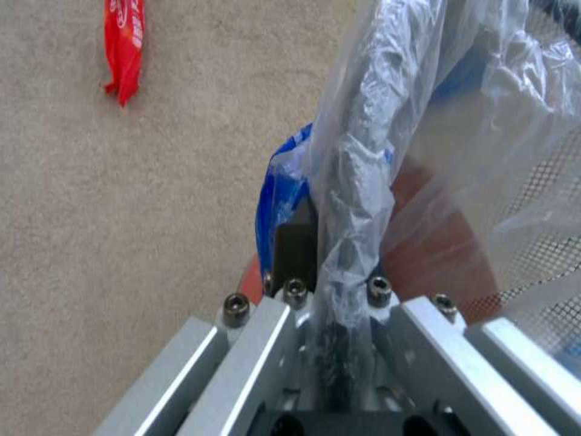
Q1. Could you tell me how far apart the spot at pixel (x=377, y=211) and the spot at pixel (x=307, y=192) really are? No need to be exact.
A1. Around 5 cm.

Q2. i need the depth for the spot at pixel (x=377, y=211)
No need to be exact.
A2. Around 10 cm.

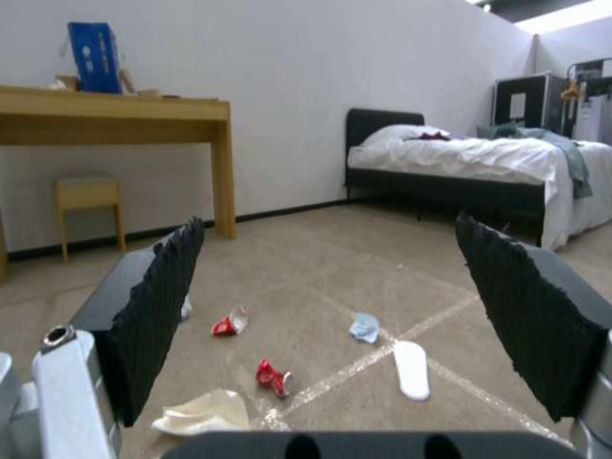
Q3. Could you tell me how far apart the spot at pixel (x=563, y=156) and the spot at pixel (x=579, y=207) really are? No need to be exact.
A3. Around 37 cm.

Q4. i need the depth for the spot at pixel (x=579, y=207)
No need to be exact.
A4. Around 226 cm.

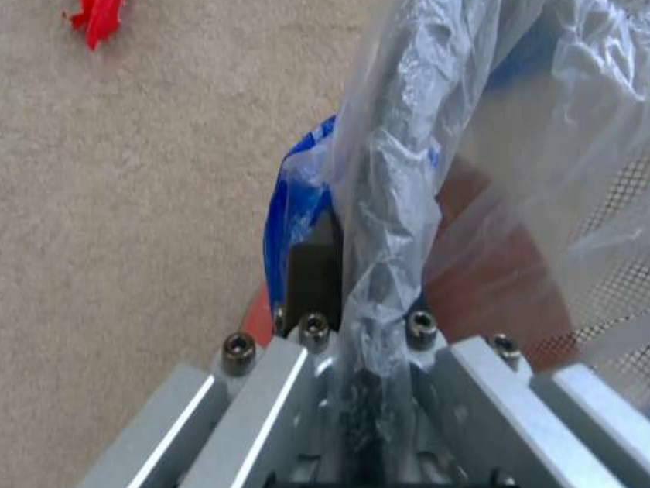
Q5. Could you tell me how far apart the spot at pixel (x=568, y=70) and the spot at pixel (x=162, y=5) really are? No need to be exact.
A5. Around 40 cm.

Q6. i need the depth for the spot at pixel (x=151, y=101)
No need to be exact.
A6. Around 37 cm.

